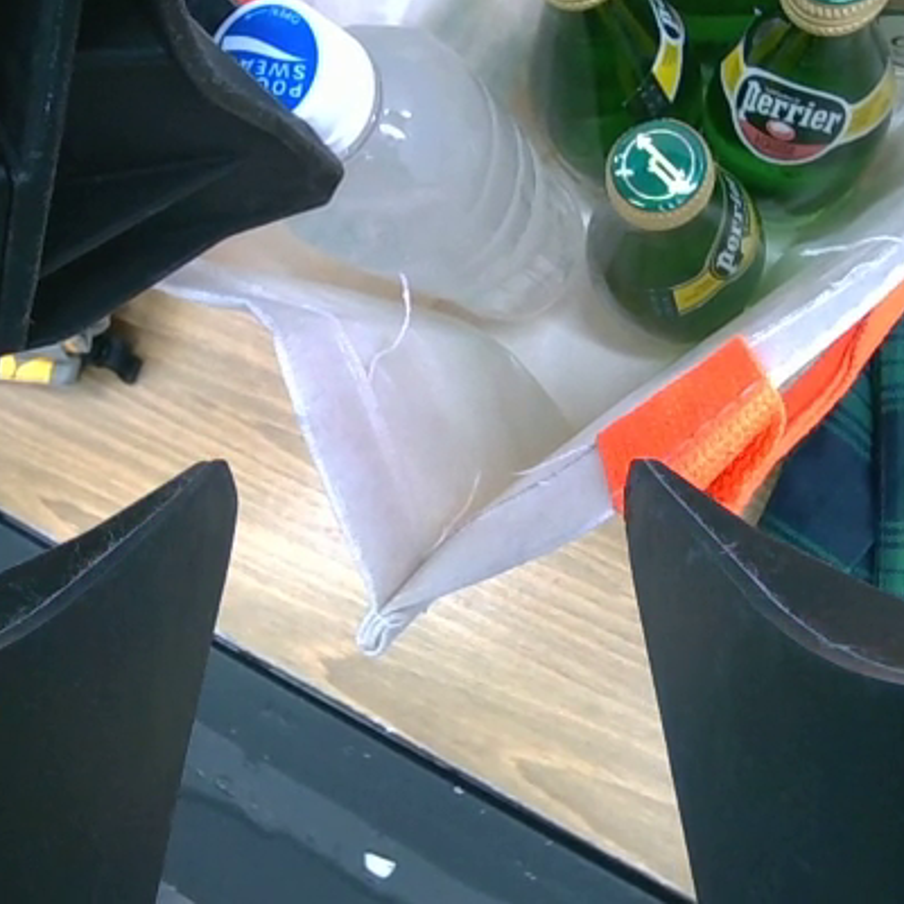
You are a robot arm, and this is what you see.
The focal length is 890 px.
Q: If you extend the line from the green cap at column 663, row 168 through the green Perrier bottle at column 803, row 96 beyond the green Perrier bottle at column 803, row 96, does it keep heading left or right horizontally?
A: right
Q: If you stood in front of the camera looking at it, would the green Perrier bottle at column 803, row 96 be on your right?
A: no
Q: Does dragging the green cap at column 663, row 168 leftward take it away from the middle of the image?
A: no
